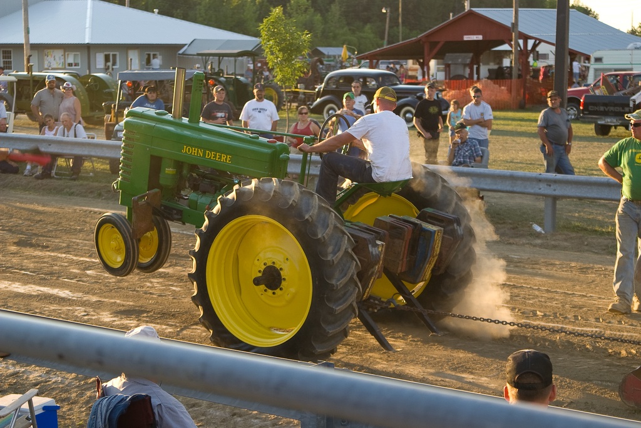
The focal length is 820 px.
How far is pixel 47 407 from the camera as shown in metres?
4.08

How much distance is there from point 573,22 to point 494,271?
43.3m

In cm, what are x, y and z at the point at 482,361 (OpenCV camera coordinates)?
(116, 106, 589)

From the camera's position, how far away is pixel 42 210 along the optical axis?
11.5 meters

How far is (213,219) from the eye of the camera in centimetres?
605

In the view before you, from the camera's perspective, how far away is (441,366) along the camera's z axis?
580cm

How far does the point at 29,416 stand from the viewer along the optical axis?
13.0 ft

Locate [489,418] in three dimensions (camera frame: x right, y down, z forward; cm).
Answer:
(26, 31, 125)

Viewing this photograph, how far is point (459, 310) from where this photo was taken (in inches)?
274

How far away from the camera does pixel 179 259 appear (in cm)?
880

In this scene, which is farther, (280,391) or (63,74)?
(63,74)

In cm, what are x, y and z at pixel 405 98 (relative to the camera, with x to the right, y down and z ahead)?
(280, -380, 2705)

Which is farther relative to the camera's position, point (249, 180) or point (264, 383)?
point (249, 180)

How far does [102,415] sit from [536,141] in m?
21.0

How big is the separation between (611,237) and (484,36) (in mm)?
31381

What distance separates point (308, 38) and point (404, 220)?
67.4 feet

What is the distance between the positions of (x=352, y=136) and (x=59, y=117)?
11.9 m

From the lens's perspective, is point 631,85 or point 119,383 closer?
point 119,383

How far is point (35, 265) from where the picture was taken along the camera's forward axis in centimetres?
835

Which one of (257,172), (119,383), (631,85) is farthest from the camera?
(631,85)

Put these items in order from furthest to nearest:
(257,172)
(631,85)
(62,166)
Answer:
1. (631,85)
2. (62,166)
3. (257,172)

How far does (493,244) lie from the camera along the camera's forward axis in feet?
32.0

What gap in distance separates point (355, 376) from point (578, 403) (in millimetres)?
4154
